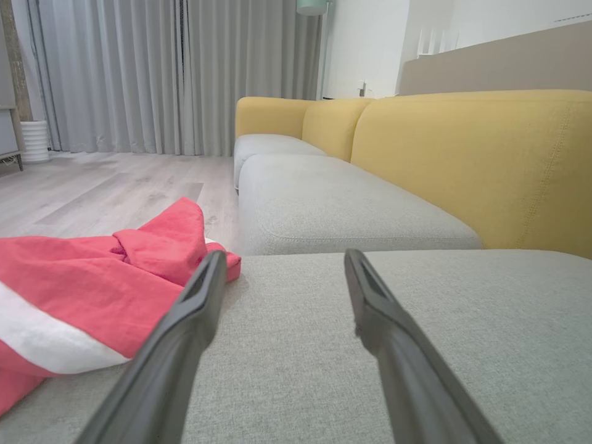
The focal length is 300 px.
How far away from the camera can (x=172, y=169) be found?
2680 mm

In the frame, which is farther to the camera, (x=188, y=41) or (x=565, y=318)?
(x=188, y=41)

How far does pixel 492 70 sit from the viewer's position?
1180 millimetres

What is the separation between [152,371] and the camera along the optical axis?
0.060 meters

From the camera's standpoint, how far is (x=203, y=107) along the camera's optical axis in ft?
11.094

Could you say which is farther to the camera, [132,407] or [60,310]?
[60,310]

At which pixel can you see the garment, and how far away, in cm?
[43,296], 21.1 cm

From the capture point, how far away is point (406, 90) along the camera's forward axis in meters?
1.770

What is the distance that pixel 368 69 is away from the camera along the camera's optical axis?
221.7cm

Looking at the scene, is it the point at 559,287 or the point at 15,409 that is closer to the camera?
the point at 15,409

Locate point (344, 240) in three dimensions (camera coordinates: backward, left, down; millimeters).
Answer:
(-647, -102, 39)

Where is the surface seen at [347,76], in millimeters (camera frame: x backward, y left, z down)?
(-2598, -431, -1228)

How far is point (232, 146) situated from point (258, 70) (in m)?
0.872

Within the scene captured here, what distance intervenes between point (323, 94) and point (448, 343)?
130.53 inches

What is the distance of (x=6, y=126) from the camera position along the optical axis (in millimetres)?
2091

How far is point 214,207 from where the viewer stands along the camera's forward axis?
1.773 metres

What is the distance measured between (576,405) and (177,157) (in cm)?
353.5

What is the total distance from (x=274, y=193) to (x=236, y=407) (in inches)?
26.94
